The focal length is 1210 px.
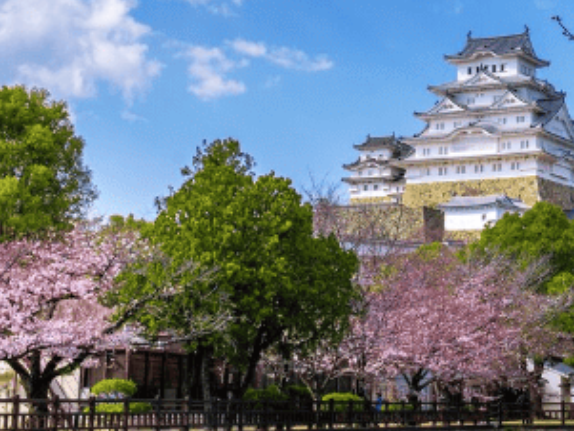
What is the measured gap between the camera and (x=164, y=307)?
26164 mm

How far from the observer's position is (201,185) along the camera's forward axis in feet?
93.0

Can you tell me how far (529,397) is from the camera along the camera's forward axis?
138ft

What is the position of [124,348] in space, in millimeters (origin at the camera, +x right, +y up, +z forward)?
(-3926, -3254, 30966)

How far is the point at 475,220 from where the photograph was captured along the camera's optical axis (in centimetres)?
6887

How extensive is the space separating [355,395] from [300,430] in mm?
9538

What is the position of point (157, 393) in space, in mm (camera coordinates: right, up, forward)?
(-3734, -5234, 36878)

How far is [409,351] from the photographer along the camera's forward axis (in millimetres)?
35324

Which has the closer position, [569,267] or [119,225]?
[119,225]

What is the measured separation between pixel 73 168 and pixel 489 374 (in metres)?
14.3

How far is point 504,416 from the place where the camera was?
38.3 metres

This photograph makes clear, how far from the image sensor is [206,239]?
2734 cm

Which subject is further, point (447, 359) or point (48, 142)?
point (447, 359)

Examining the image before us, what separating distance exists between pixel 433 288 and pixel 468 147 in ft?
129

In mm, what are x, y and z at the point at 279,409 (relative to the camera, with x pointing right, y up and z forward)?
(-137, -4551, 29073)

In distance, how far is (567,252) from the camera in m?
44.8

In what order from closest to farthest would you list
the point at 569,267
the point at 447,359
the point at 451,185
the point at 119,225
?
the point at 119,225 → the point at 447,359 → the point at 569,267 → the point at 451,185

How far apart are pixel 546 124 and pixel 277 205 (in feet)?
163

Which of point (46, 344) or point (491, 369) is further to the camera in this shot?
point (491, 369)

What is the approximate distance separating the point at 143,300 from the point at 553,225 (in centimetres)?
2355

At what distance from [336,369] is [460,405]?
4647 millimetres

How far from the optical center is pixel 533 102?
75.1 m

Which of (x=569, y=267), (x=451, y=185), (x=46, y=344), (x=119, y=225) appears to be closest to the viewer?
(x=46, y=344)
